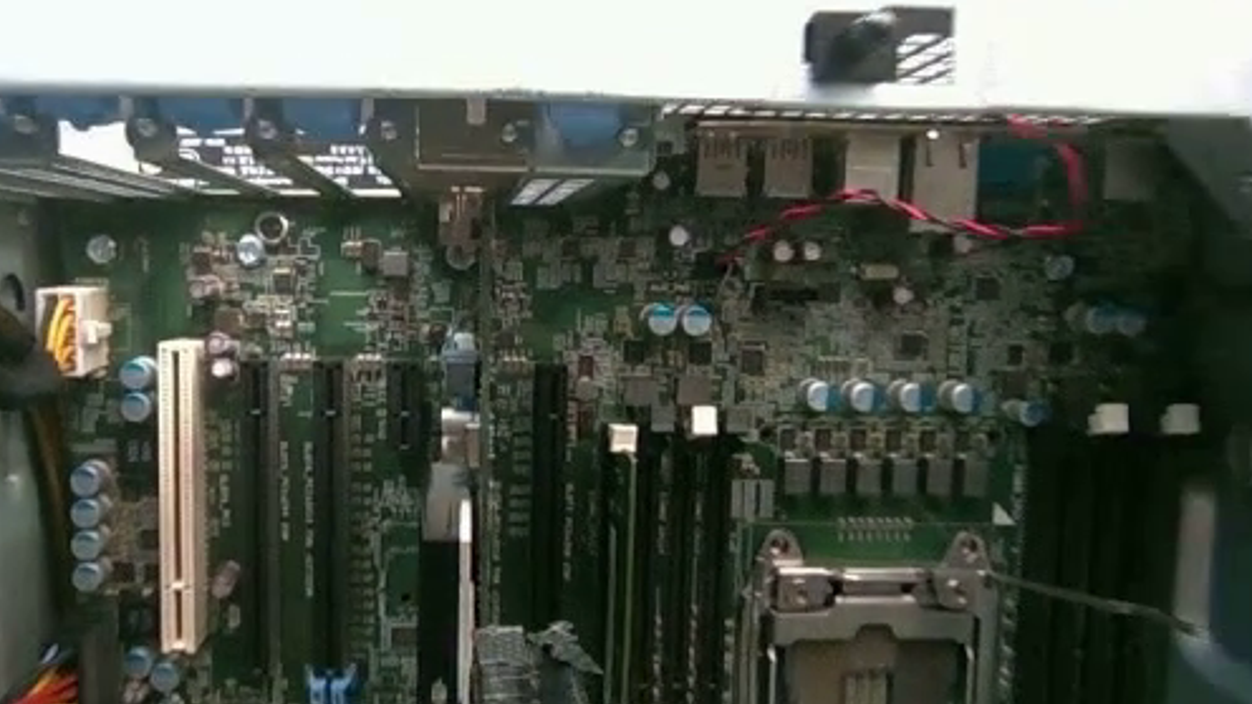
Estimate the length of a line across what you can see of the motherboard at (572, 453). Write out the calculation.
True size ≈ 27.5 cm
Opposite edges: (69, 437), (1025, 469)
Apparent size = √((1025 - 69)² + (469 - 437)²) = 957 px
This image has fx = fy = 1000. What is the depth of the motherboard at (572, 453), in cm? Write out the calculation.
Distance from the camera = focal length × true size / apparent size = 1000 × 27.5 / 957 = 28.7 cm
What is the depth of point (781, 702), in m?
0.288
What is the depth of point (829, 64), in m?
0.129
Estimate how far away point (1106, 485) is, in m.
0.285
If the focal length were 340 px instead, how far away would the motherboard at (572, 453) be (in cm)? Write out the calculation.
Distance from the camera = focal length × true size / apparent size = 340 × 27.5 / 957 = 9.8 cm
